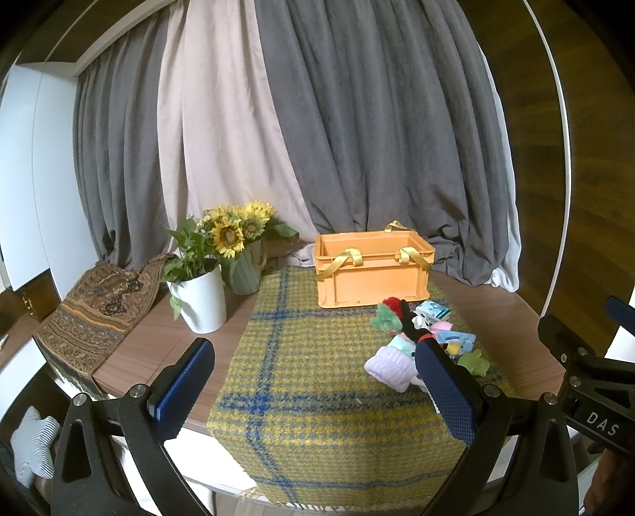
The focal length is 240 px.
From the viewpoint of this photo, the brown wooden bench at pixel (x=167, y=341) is 54.2 cm away.
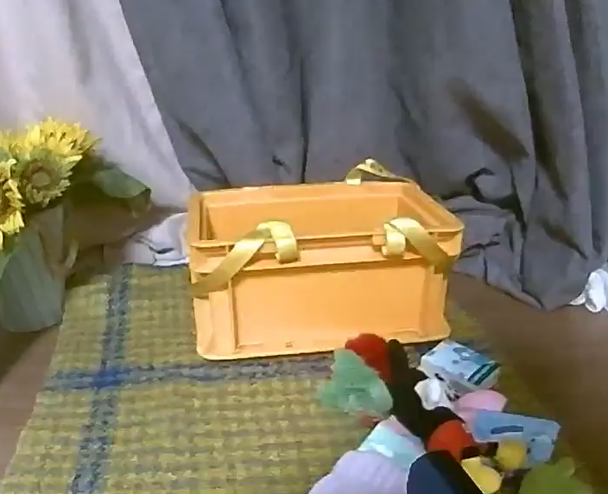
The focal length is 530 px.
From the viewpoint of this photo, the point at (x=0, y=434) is 44.6 cm away.
